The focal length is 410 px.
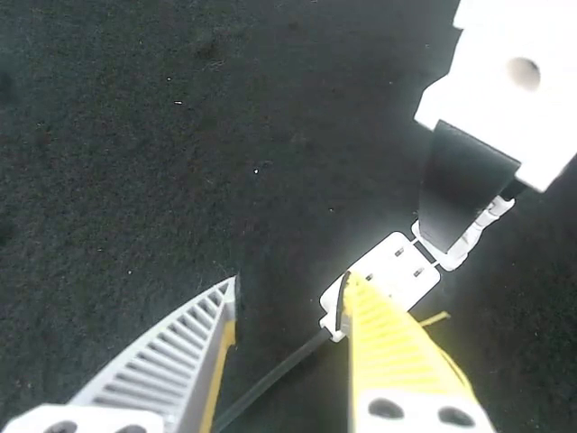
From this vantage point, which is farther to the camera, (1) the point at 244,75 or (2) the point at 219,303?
(1) the point at 244,75

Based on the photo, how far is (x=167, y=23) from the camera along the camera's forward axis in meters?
0.28

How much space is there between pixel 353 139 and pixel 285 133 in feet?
0.14

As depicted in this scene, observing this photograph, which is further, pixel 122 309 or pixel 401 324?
pixel 122 309

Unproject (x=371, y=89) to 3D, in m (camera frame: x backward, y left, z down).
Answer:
(-0.275, -0.062, -0.081)

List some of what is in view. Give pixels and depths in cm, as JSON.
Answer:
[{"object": "socket", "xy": [397, 266], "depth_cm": 17.7}]

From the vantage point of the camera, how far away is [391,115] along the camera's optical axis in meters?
0.27

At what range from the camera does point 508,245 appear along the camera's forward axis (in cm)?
22.4

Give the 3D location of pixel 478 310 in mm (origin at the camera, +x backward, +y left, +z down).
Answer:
(-201, -97, 49)

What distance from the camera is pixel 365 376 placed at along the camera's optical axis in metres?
0.09

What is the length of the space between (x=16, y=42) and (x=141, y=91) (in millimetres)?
86

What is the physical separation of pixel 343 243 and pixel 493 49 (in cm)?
12.7

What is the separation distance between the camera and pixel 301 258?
0.662 feet

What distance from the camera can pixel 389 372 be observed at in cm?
8.6

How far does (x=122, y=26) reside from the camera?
0.27 m

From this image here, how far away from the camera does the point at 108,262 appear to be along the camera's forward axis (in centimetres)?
18.6

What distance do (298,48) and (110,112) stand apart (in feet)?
0.44

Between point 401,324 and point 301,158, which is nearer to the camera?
point 401,324
